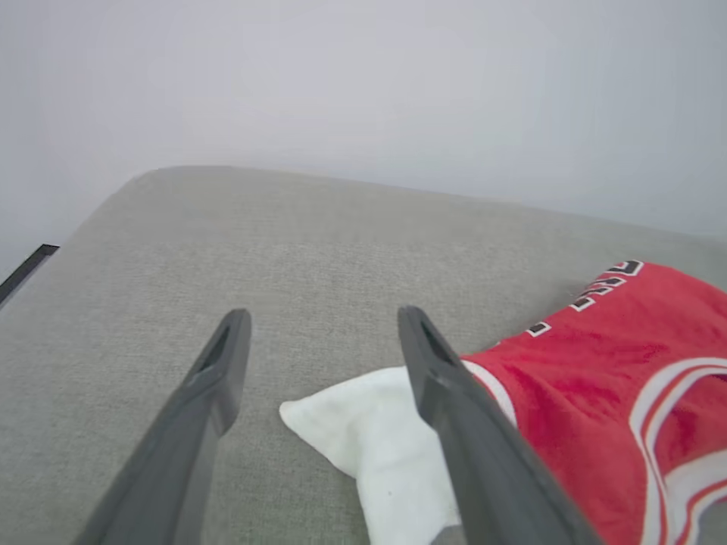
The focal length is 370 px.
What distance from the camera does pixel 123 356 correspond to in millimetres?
235

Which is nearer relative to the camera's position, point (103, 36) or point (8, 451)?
point (8, 451)

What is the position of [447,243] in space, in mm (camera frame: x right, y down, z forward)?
(79, -28, 365)

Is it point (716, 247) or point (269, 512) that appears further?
point (716, 247)

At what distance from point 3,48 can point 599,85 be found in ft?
2.68

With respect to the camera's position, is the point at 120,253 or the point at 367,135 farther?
the point at 367,135

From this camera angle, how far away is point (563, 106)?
53.1 cm

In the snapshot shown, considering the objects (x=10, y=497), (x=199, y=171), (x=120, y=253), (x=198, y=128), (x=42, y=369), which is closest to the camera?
(x=10, y=497)

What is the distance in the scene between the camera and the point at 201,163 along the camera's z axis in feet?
1.84

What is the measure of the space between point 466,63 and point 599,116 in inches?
8.39

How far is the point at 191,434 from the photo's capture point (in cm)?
6.4

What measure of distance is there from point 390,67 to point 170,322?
42.2 centimetres

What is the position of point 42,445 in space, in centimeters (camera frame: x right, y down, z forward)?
(-18.1, 9.9, 19.0)

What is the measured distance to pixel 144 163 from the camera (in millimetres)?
559

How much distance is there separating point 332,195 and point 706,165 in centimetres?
60.5

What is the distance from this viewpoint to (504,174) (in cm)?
59.6

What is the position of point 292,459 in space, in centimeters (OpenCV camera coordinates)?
(-3.9, 10.4, 20.4)

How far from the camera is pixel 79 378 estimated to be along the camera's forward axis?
0.725 ft

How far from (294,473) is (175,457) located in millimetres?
161

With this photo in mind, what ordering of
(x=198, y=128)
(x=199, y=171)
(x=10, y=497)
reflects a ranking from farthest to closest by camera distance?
(x=198, y=128) > (x=199, y=171) > (x=10, y=497)

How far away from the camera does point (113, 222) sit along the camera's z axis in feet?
1.12

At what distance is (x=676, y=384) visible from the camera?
0.22 m

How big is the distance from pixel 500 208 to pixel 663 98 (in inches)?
12.94
